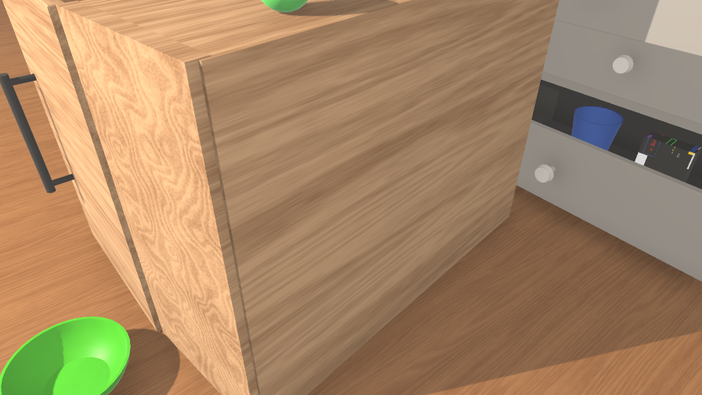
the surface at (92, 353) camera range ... 55.8 cm.
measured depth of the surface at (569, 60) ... 82.6 cm.
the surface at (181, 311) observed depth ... 49.4 cm.
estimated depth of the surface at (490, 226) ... 73.6 cm.
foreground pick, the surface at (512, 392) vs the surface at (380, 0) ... The surface at (380, 0).
